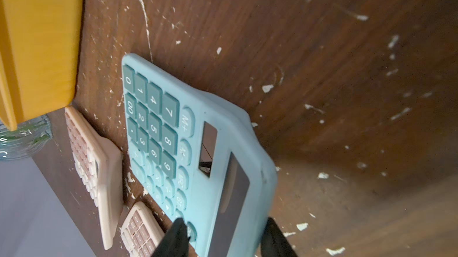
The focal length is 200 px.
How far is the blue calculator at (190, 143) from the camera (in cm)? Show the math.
True span ≈ 13.0 cm
Opposite edges: (132, 53), (257, 247)
Apparent span = √((257 − 132)² + (247 − 53)²) = 231 px
Distance = focal length × true span ÷ apparent span = 200 × 13.0 ÷ 231 = 11.3 cm
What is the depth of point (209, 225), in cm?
10.9
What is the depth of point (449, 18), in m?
0.064
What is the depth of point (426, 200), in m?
0.083
